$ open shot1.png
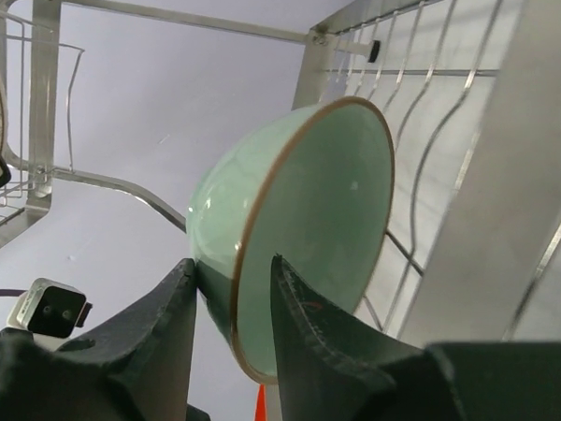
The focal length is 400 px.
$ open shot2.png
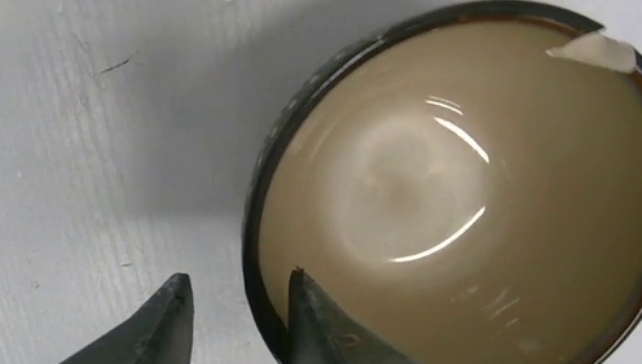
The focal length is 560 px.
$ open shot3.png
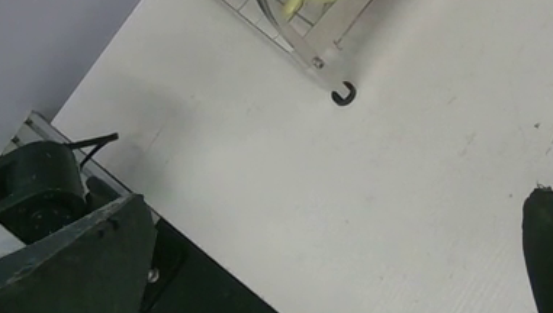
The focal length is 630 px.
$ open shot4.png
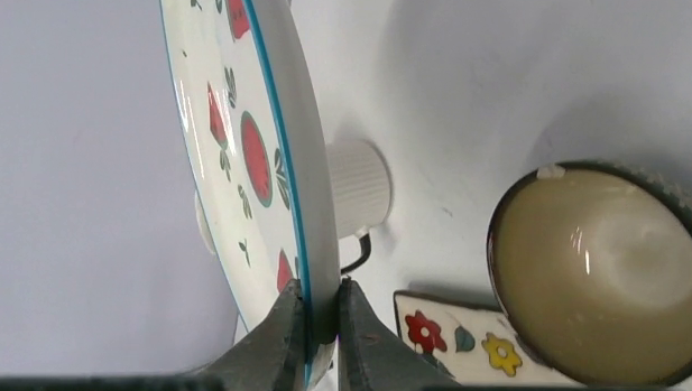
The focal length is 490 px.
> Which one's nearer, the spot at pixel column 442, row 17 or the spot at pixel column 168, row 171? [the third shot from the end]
the spot at pixel column 442, row 17
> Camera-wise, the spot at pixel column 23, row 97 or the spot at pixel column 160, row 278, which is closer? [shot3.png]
the spot at pixel column 160, row 278
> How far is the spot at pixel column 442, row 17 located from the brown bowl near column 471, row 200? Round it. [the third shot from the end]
approximately 8 centimetres
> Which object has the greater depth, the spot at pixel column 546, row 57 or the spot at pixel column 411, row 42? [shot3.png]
the spot at pixel column 411, row 42
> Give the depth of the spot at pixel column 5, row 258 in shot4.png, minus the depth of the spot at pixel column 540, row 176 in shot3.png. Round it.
14 centimetres
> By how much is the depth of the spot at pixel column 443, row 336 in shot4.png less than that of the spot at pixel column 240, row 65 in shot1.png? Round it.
18 centimetres
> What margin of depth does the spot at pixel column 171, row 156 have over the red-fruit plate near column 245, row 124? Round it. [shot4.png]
approximately 42 centimetres
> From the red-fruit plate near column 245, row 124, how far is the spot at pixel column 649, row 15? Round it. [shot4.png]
approximately 20 centimetres
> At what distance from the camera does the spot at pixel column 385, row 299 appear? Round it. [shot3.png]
approximately 48 centimetres
